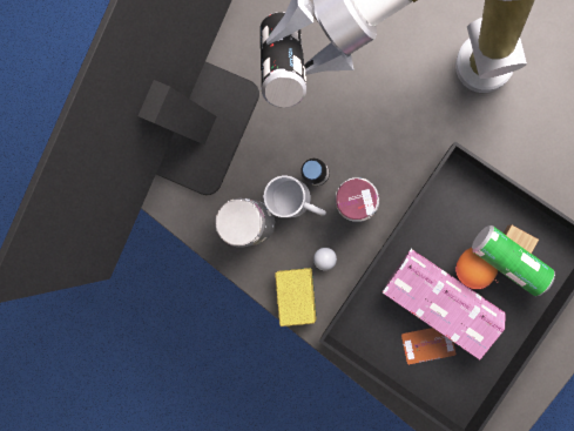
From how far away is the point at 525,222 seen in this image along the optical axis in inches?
45.38

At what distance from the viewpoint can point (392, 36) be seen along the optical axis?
118.9cm

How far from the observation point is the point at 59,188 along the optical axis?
0.838 meters

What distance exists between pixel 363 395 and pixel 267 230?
3.644ft

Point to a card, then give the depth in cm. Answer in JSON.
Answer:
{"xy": [426, 345], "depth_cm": 117.4}

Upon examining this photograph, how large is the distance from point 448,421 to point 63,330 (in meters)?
1.435

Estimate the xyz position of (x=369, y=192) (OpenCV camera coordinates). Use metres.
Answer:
(0.128, -0.036, 1.047)

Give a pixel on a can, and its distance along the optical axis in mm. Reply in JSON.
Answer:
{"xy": [282, 66], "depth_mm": 787}

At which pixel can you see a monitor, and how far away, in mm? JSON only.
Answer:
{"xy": [119, 102], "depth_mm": 889}

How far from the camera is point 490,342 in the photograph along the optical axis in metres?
1.089

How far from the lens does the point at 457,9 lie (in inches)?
46.22

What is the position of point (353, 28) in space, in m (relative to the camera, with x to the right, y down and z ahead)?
(0.076, -0.213, 0.767)

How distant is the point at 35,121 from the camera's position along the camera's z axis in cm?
223.0

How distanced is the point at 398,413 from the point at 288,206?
411mm

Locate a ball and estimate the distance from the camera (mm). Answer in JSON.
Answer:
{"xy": [325, 258], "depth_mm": 1163}

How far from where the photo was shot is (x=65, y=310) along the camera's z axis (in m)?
2.212

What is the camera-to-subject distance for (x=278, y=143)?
121.6 cm

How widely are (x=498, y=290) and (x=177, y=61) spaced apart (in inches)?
25.69
